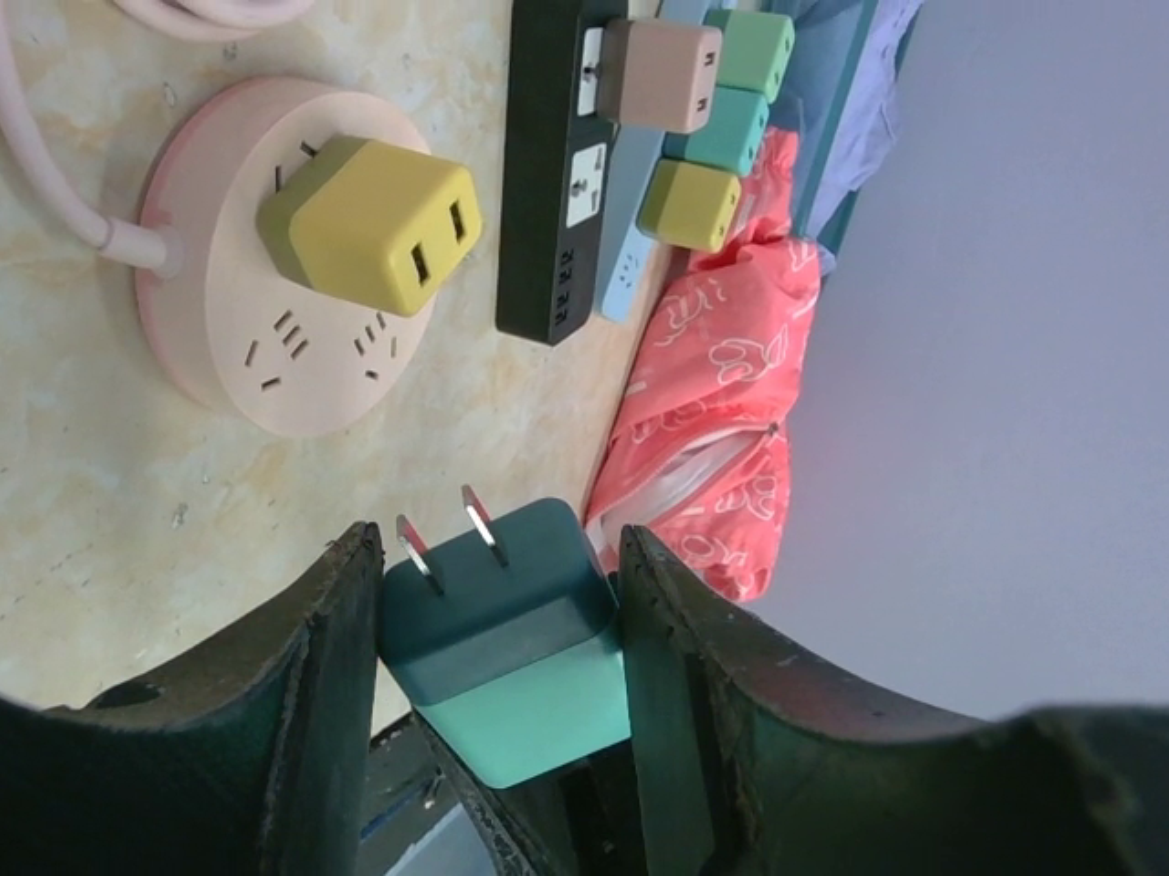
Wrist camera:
**Question:** With +z pointing forward from the camera, does the black power strip have the lesser z coordinate compared with the plug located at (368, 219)?
**Answer:** No.

**Question:** Which of the plug or the black power strip does not have the other one to its right, from the camera's view?
**Answer:** The black power strip.

**Question:** A box must be placed so both the black power strip and the plug are to its right in the image. Which one should it sit just beside, the black power strip or the plug?
**Answer:** The plug.

